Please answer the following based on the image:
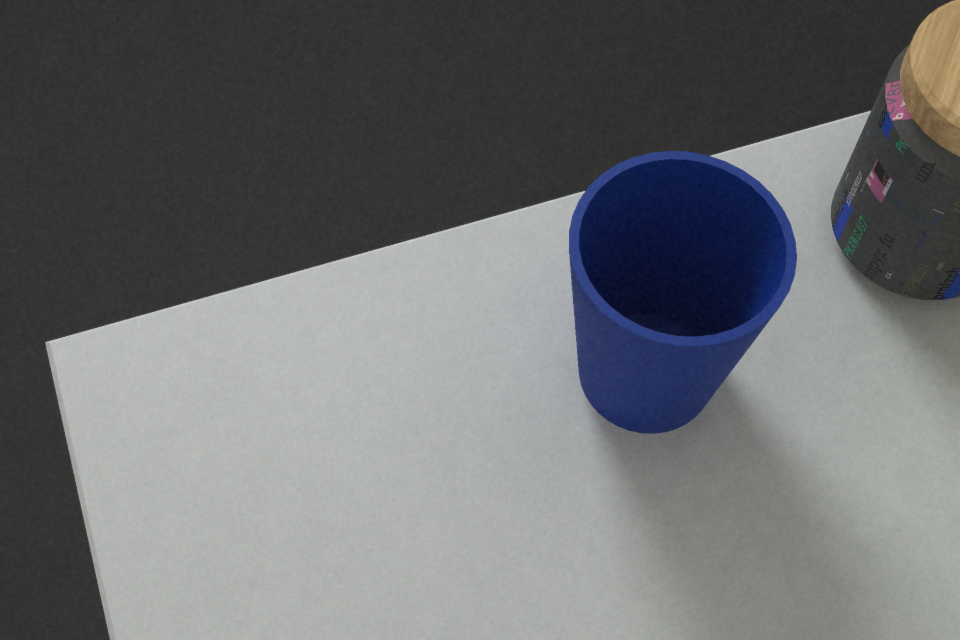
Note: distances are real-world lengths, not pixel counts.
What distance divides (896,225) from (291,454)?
213 mm

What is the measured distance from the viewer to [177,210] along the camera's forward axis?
1.331 m

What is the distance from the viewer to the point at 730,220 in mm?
419

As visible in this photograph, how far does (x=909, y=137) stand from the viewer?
421 mm

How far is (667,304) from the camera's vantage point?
0.466 m

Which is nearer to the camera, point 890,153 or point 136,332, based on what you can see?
point 890,153

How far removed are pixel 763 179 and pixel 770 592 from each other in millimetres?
158

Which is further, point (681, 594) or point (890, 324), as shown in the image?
point (890, 324)

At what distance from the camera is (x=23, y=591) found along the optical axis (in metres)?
1.147

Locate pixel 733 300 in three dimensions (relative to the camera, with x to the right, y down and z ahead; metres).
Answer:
(0.081, -0.006, 0.436)

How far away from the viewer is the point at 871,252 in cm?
46.8

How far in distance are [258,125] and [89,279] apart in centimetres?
23.3

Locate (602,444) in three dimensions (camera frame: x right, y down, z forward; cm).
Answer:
(4.1, 4.1, 45.4)

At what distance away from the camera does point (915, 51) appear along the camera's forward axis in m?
0.414

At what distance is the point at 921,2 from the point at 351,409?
1.204 meters

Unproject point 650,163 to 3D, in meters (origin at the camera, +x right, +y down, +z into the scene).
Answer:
(0.051, -0.047, 0.408)

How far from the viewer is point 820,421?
459mm

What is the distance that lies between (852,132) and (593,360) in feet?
0.541

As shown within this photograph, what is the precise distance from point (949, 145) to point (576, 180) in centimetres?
95.2

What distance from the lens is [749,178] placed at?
40.5 centimetres

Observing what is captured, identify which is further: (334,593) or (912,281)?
(912,281)
